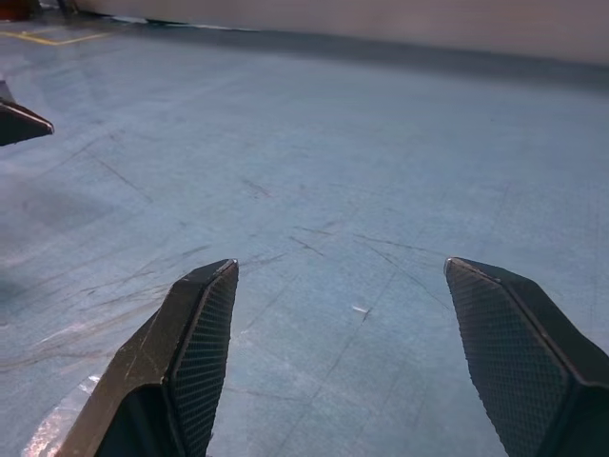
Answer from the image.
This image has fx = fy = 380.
- How far is point (316, 232) from me, looking through this camera? (in inches) Answer in JSON.
- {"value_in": 8.2}
- How far off is point (81, 355) from point (56, 176)? (in inches) Answer in JSON.
- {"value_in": 6.6}
- Is it more than 9.4 in from the camera to point (200, 73)? Answer in JSON.
- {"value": true}
- Which of the two, point (422, 297) or point (56, 176), is further from the camera? Answer in JSON.
- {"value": "point (56, 176)"}
- Of the two, point (81, 355) and point (416, 440), which one is farther back? Answer in JSON.
- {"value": "point (81, 355)"}
- Estimate the distance between the camera and point (237, 408). (in inches) Answer in JSON.
- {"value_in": 5.3}
- What's the distance between point (237, 408) and point (416, 440)? (in inches) Answer in JSON.
- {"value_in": 2.5}
